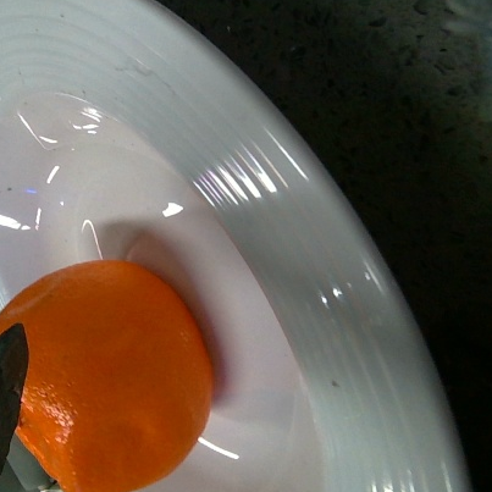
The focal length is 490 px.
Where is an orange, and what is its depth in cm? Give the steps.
Position in the image: (120, 379)
Opposite edges: (74, 265), (140, 487)
Size in pixels = √((140 − 74)² + (487 − 265)²) = 232 px
Physical size ≈ 6.7 cm
Depth = focal length × physical size / size in pixels = 490 × 6.7 / 232 = 14.2 cm
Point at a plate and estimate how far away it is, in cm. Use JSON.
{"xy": [95, 132], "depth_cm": 13.9}
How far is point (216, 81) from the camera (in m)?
0.073
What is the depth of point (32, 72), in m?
0.120
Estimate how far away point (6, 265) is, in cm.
20.4
